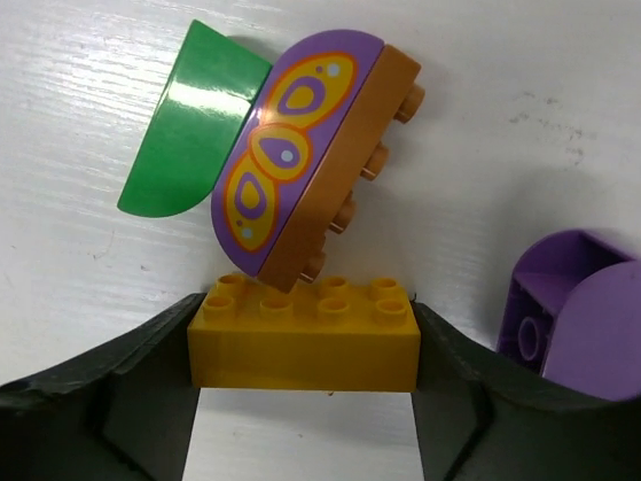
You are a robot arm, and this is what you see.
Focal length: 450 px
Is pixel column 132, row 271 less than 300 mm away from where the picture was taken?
Yes
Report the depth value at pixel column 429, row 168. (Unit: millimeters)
That's 137 mm.
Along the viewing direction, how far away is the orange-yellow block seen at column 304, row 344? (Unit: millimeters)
Maybe 120 mm.
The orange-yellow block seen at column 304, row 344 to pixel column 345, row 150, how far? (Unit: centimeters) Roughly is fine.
Around 5 cm, point to point.
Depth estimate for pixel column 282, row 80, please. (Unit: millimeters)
It's roughly 101 mm from the lens.
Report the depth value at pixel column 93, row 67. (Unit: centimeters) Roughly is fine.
Estimated at 13 cm.
